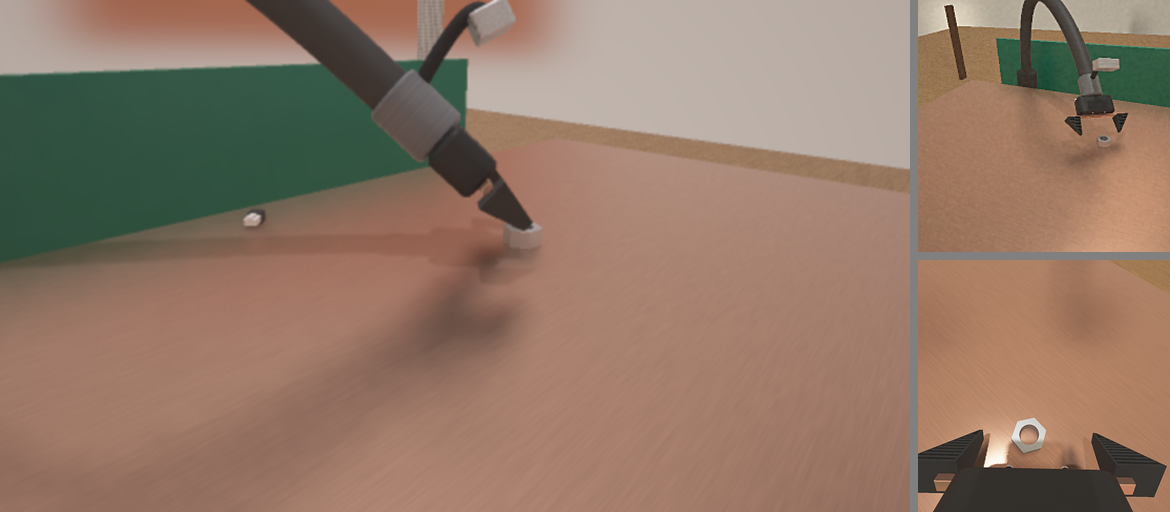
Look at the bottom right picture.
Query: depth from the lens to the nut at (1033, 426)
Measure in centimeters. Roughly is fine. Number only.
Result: 17
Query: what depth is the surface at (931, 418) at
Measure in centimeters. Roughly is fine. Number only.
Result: 17
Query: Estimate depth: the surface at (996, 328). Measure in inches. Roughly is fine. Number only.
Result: 10
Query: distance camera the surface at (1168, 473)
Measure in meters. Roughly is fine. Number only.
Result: 0.18
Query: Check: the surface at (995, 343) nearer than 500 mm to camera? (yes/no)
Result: Yes.
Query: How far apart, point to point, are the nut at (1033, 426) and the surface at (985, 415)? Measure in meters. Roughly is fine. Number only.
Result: 0.06
